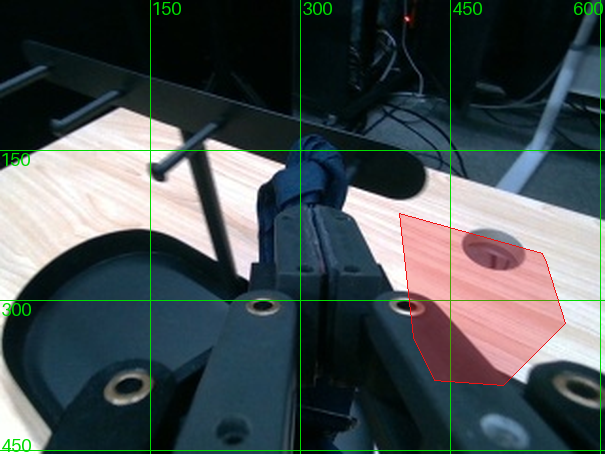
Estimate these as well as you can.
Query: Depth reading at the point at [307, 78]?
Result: 1.49 metres
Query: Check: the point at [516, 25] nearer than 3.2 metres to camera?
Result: Yes
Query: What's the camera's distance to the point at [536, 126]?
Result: 1.68 metres
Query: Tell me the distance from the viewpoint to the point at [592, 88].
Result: 1.32 metres
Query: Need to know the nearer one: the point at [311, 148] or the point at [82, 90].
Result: The point at [311, 148]
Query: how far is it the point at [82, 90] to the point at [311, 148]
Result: 0.17 metres
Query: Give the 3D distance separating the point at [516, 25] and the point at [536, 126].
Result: 0.40 metres
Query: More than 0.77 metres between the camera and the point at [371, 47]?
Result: Yes
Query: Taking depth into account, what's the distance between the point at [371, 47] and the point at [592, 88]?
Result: 0.78 metres
